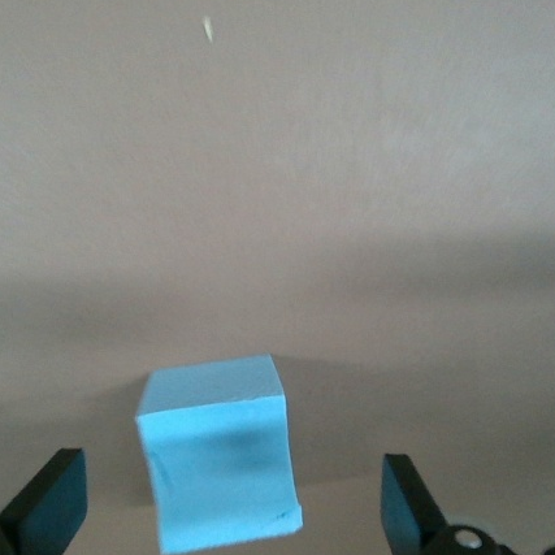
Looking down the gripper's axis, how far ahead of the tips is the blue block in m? 0.028
